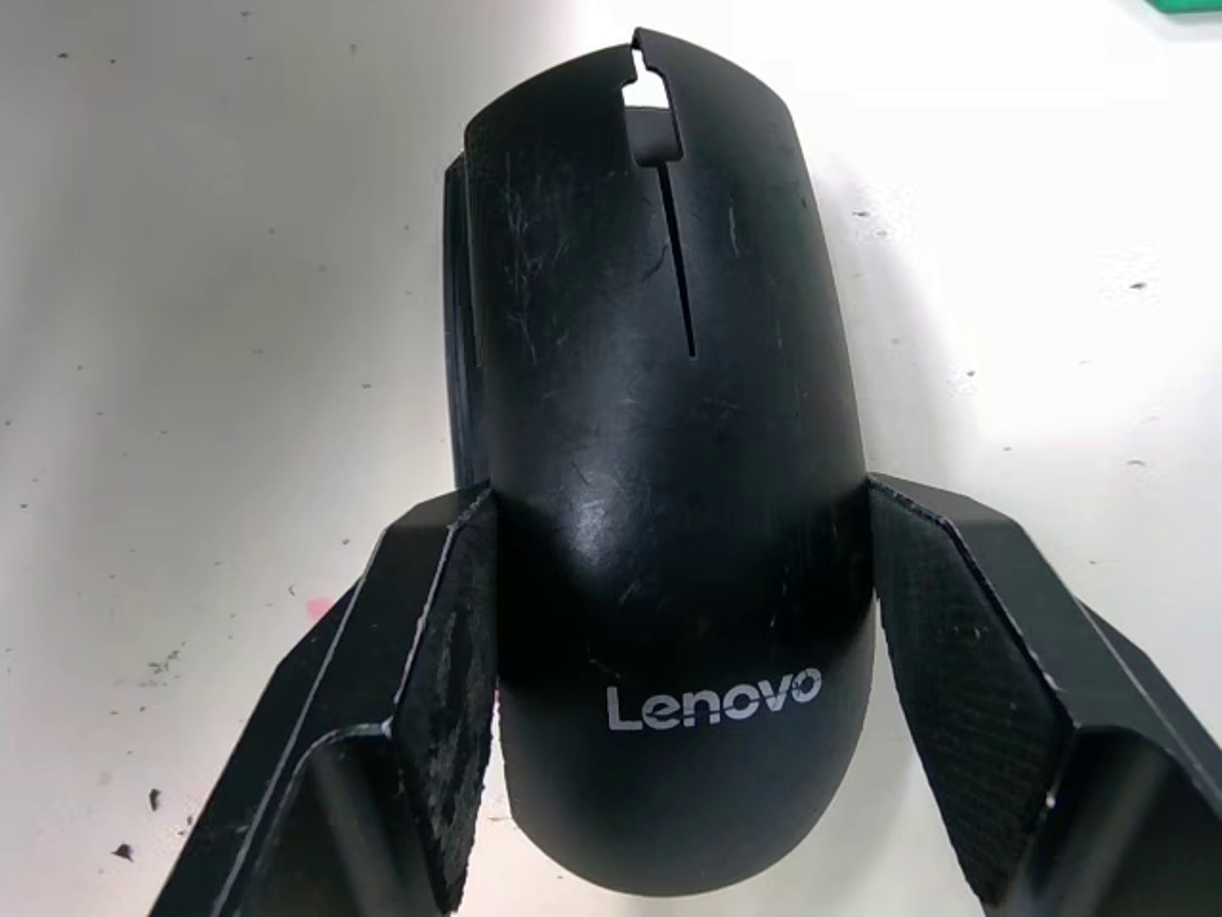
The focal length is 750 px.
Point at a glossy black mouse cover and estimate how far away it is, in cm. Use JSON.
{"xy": [669, 425], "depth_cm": 8.8}
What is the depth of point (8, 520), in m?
0.145
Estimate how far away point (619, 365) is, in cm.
9.1
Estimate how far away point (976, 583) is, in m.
0.067
